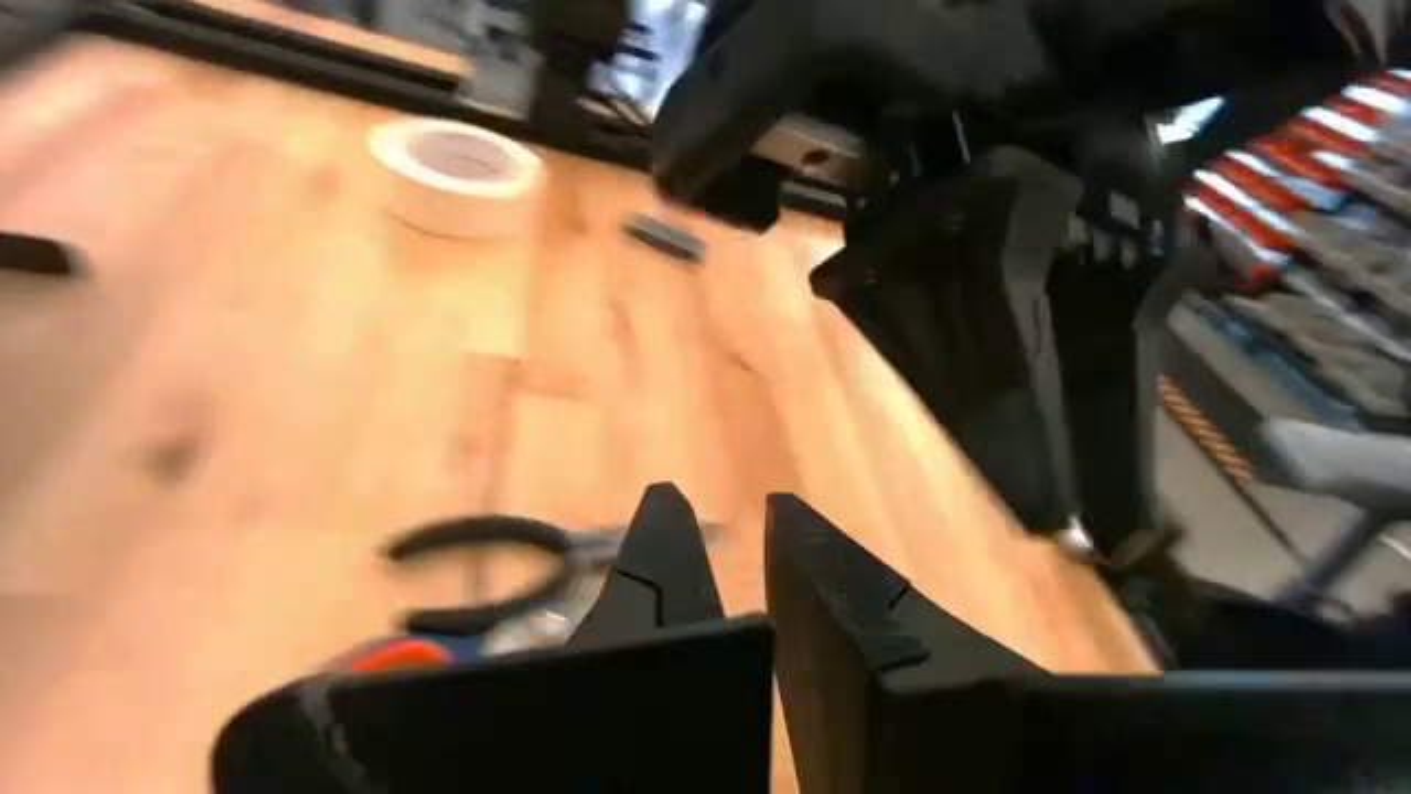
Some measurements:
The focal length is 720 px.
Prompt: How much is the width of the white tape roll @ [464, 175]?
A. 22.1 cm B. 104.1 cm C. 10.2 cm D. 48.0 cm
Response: C

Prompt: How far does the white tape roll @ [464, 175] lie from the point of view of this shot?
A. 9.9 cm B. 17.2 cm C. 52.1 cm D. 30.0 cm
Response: C

